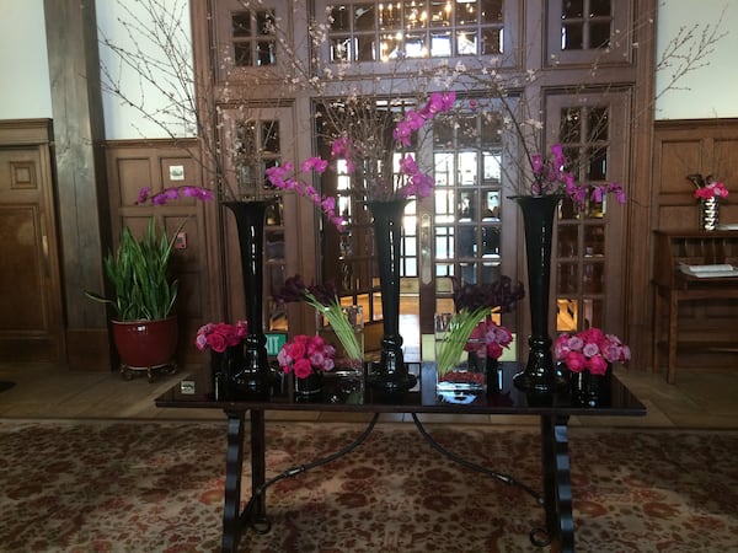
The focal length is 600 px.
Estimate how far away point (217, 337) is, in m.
2.174
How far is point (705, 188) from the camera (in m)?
3.996
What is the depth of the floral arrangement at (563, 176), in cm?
196.9
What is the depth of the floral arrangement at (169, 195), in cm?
204.3
